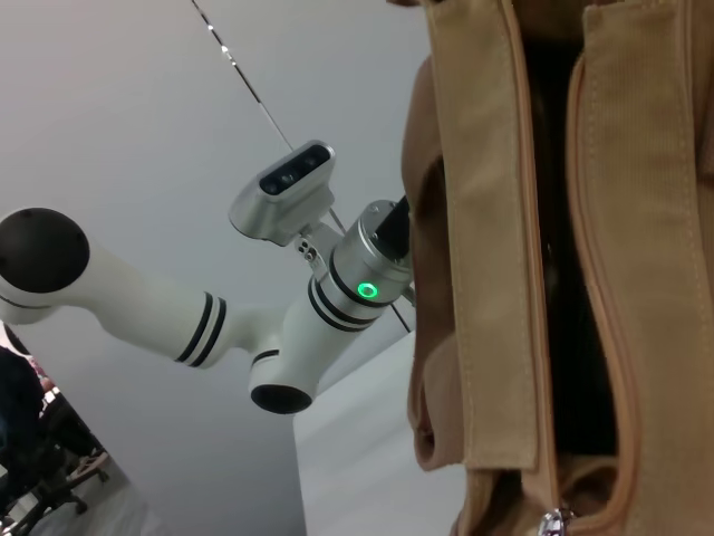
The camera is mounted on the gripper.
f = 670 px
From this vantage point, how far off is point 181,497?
86.0 cm
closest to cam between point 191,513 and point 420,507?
Point 420,507
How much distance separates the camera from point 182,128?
82.2 cm
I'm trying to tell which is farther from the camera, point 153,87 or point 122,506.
Point 122,506
